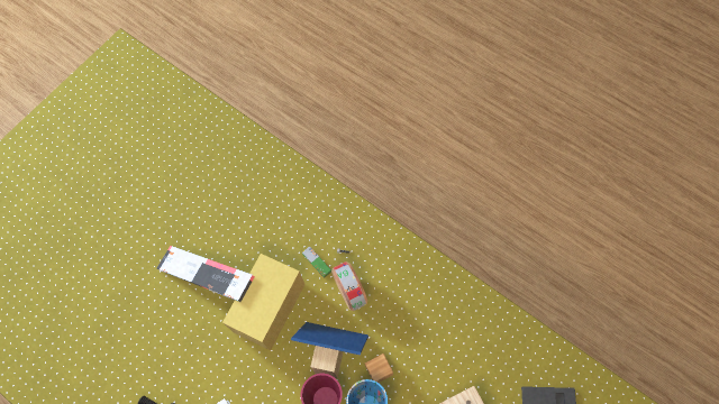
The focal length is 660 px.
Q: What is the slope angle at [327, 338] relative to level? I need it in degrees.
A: 65
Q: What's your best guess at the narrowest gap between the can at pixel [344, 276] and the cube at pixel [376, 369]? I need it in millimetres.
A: 90
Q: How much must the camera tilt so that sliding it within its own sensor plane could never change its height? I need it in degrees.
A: 22
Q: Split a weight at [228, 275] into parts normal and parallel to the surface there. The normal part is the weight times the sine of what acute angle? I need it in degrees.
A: 65
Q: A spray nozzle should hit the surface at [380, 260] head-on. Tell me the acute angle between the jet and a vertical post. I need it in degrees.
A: 0
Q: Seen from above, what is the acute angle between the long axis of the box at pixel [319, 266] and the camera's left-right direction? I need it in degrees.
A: 48
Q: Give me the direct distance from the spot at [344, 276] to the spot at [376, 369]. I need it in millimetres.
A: 169
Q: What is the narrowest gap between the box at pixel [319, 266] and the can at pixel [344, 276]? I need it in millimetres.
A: 17
